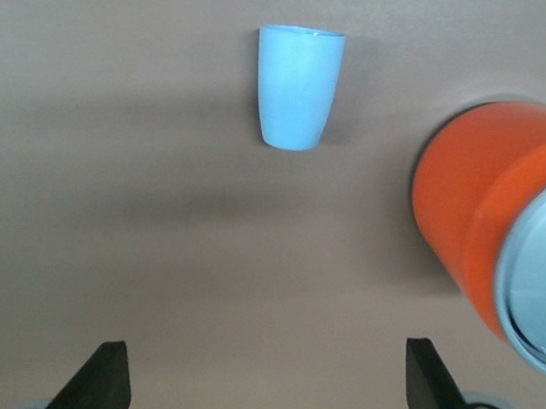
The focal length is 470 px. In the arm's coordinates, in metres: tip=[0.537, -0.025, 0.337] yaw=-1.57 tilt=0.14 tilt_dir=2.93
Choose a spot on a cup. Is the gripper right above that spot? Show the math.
Cup: at (300, 59)
Going straight down, the gripper lands at: (294, 154)
Gap right in the picture ~ 0.008 m
Gap up in the picture ~ 0.096 m
Picture right, in the arm's axes = (cos(yaw), sin(yaw)) = (cos(-1.57), sin(-1.57)) = (0.001, -1.000)
Picture up, in the arm's axes = (-sin(yaw), cos(yaw)) = (1.000, 0.001)
Move = gap right * picture right + gap up * picture up = 0.008 * (0.001, -1.000) + 0.096 * (1.000, 0.001) = (0.096, -0.008) m
New position = tip + move = (0.537, -0.025) + (0.096, -0.008) = (0.633, -0.033) m
Length of the move = sqrt(0.096**2 + (-0.008)**2) = 0.096 m
Lined up (within 0.02 m)? 0.096 >= 0.02, so no
